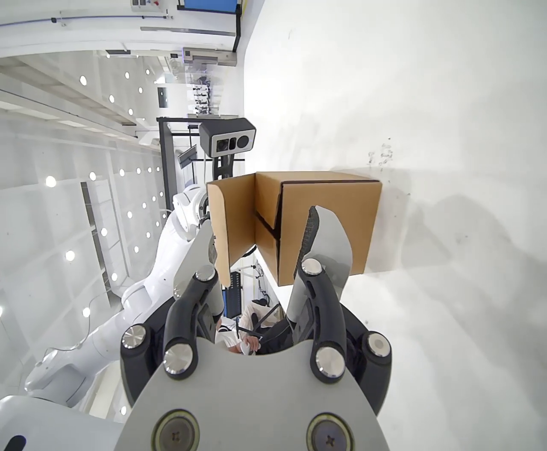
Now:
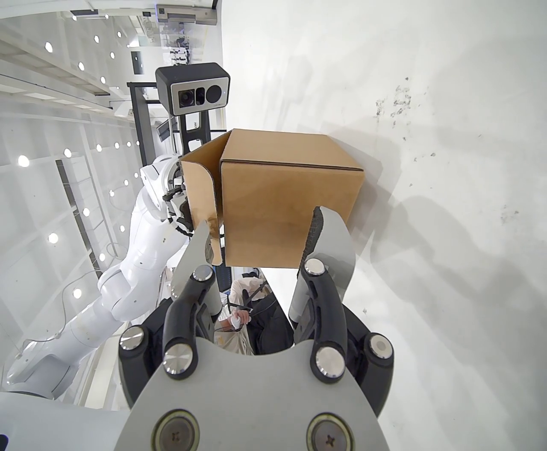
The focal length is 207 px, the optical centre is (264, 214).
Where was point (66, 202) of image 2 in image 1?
[86, 221]
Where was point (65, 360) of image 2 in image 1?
[82, 370]
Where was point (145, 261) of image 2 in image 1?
[168, 277]
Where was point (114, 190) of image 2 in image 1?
[132, 212]
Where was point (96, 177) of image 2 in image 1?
[117, 199]
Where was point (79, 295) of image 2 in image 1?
[88, 314]
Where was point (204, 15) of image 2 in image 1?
[225, 57]
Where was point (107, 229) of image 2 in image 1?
[122, 249]
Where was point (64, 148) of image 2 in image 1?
[89, 171]
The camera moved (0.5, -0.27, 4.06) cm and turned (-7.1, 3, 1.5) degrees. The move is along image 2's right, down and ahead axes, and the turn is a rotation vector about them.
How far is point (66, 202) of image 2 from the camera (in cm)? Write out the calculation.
In image 1: (86, 221)
Lens distortion: too large to triangulate
Depth ≈ 388.6 cm
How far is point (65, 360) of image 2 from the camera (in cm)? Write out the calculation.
In image 1: (82, 370)
Lens distortion: too large to triangulate
Depth ≈ 38.9 cm
